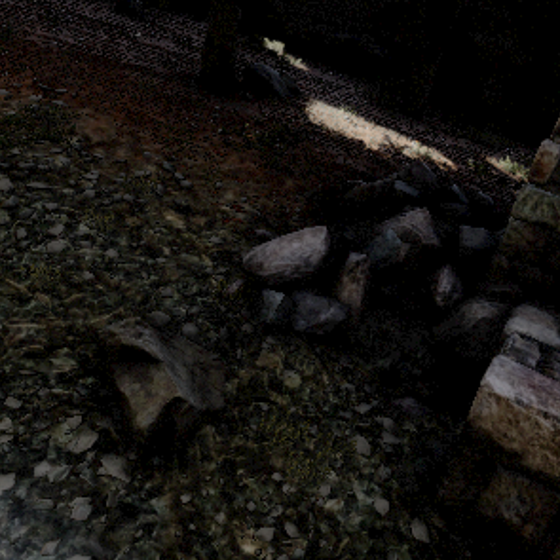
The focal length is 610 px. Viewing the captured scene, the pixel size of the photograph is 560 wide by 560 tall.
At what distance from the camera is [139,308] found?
19.0 feet

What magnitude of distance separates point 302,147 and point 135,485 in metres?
6.04

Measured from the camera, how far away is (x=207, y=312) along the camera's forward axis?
19.4ft

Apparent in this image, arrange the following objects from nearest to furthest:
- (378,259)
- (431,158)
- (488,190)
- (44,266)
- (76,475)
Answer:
(76,475), (44,266), (378,259), (488,190), (431,158)

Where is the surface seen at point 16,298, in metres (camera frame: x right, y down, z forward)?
(-2.34, 0.18, 5.56)

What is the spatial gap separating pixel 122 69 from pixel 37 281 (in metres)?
5.54

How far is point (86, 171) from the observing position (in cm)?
739

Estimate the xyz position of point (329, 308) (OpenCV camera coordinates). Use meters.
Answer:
(0.50, 0.29, 5.95)

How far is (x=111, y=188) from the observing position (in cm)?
716

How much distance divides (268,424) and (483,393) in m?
1.79

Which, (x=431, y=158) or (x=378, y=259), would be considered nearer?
(x=378, y=259)

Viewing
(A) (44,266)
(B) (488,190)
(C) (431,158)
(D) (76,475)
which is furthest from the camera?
(C) (431,158)

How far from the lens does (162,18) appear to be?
17352 millimetres

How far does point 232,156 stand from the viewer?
329 inches

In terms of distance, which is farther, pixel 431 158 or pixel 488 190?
pixel 431 158

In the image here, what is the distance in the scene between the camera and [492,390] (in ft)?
13.5

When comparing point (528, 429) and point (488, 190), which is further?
point (488, 190)

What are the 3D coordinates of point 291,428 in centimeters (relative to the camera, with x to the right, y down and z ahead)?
(10, 121, 492)

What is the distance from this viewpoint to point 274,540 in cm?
421

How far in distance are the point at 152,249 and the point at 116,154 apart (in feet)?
6.29

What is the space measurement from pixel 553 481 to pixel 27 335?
169 inches

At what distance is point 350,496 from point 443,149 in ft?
30.5

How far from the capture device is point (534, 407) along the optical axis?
13.2 feet
